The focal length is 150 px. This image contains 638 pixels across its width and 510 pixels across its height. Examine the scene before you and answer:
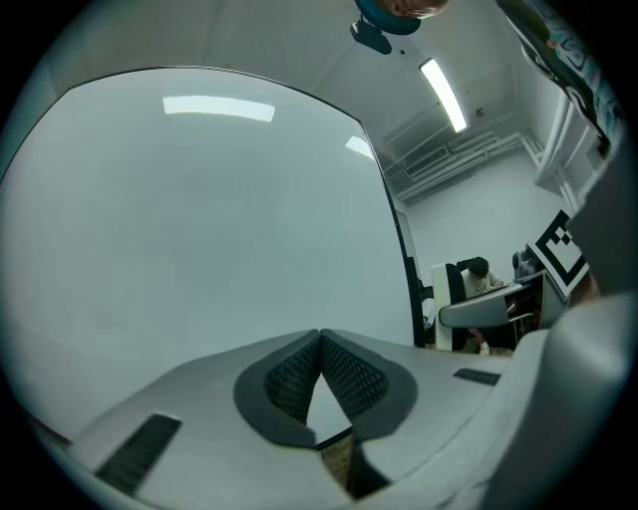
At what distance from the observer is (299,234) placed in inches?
8.68

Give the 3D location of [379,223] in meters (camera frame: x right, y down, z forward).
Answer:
(0.139, -0.072, 0.335)

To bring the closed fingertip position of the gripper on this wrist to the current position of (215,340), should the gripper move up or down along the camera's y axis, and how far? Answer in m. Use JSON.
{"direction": "down", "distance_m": 0.042}

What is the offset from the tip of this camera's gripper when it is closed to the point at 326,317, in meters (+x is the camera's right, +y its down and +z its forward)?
(0.002, 0.039, 0.100)

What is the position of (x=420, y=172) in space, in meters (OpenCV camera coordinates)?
(2.096, -1.709, 2.578)

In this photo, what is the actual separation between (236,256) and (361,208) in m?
0.260

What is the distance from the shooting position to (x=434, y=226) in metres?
2.816

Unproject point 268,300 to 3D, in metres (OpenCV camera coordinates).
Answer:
(-0.063, 0.057, 0.176)

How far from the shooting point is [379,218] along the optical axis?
1.114ft

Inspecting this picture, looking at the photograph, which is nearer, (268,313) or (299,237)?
(268,313)

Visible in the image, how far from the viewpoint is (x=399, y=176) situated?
3136 millimetres

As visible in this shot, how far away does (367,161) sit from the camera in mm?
391

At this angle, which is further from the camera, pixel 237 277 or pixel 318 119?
pixel 318 119

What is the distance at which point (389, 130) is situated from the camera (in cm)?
204.2

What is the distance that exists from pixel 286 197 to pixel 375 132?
2940mm

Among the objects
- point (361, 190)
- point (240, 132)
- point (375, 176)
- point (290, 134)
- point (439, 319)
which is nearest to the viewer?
point (439, 319)

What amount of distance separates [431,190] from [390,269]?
3886 mm

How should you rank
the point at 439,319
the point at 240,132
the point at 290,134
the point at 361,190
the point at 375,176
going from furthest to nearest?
the point at 375,176 → the point at 361,190 → the point at 290,134 → the point at 240,132 → the point at 439,319

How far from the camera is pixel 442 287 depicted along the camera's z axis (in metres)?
0.151

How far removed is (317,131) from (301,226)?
277mm

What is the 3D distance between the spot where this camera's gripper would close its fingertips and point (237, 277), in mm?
121

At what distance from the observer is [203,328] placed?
0.430ft

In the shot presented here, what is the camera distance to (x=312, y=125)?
1.022ft

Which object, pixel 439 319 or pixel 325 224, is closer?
pixel 439 319

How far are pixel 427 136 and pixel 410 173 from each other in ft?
2.704

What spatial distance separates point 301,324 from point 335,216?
187 millimetres

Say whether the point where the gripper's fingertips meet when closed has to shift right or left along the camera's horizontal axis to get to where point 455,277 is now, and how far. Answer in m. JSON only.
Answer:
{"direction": "right", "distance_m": 0.159}
